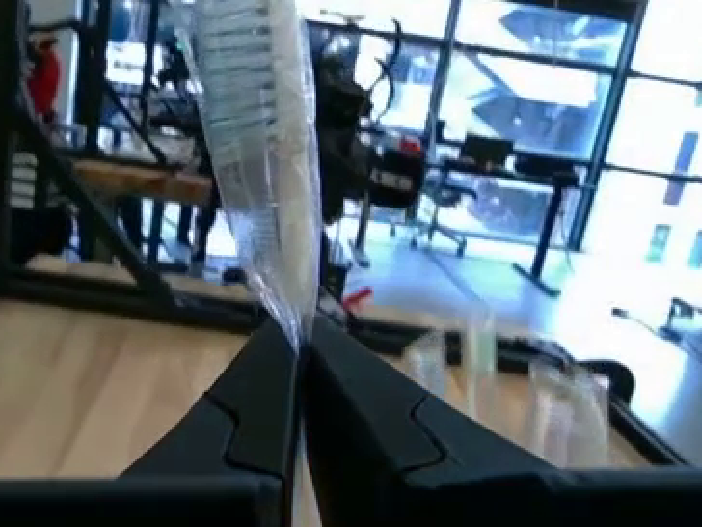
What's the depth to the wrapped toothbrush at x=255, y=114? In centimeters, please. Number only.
10.3
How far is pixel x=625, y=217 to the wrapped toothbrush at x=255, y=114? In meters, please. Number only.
5.187
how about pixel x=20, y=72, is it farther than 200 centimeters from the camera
No
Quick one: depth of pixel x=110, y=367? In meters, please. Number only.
0.606
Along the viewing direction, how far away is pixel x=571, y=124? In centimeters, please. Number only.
475.8
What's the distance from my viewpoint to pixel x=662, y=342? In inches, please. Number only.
148.9
